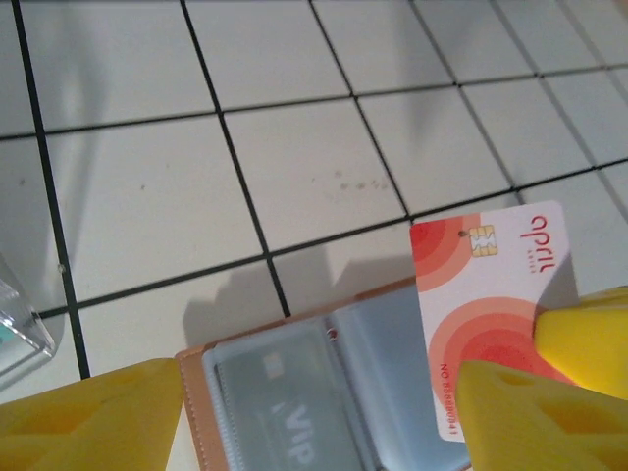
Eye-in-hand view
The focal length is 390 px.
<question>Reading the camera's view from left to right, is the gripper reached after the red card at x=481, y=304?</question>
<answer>No</answer>
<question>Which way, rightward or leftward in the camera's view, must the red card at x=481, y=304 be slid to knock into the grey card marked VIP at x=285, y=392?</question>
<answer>Leftward</answer>
